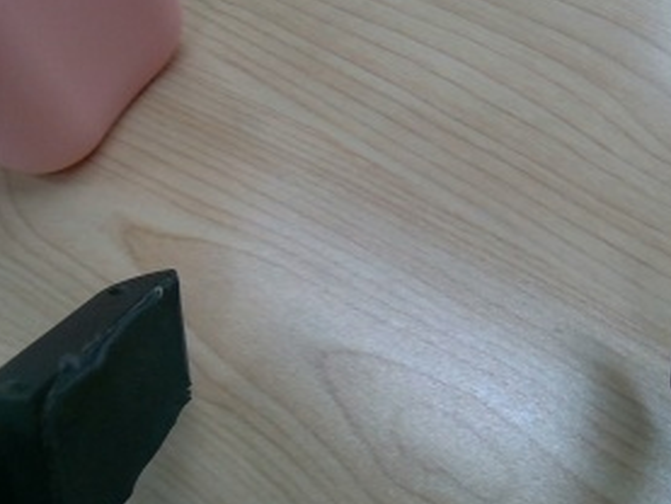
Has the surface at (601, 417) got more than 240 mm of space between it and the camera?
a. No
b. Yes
a
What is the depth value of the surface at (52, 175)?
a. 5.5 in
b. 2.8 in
a
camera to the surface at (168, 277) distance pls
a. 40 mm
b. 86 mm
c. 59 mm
b
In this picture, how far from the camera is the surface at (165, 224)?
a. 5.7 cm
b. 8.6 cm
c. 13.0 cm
c
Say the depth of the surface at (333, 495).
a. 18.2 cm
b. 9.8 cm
b
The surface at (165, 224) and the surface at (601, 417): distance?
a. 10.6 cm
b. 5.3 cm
a
